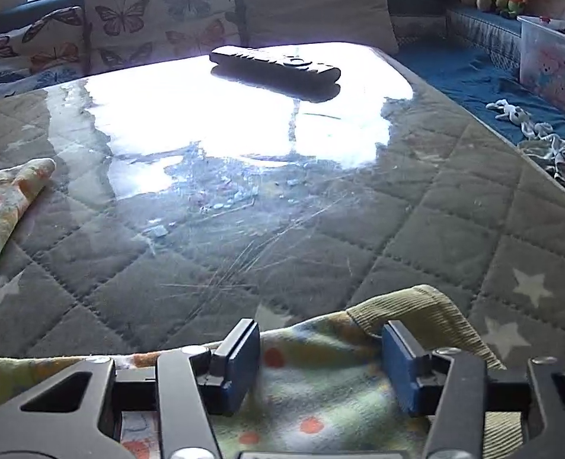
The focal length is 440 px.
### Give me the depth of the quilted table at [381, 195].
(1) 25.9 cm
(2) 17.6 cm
1

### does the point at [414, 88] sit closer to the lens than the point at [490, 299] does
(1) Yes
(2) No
2

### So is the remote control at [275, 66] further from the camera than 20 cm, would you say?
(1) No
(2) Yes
2

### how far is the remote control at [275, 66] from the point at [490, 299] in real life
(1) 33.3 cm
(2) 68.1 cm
1

